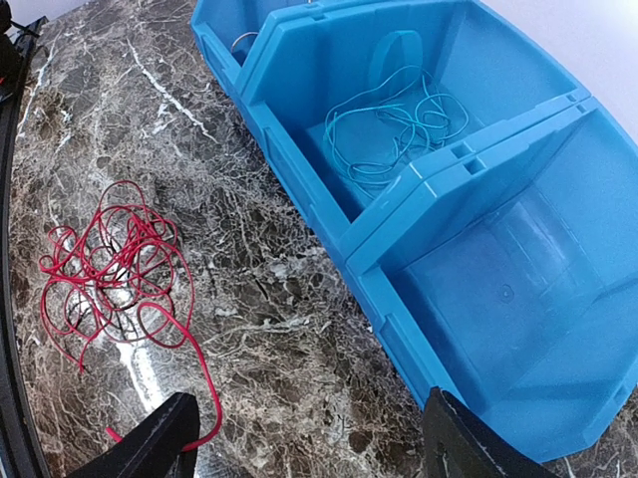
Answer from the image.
Aligning the claw with the blue three-compartment bin at x=464, y=181 in the end effector's frame takes 72 millimeters to the right and 48 millimeters up.
The camera is separated from the blue three-compartment bin at x=464, y=181 by 149 millimeters.
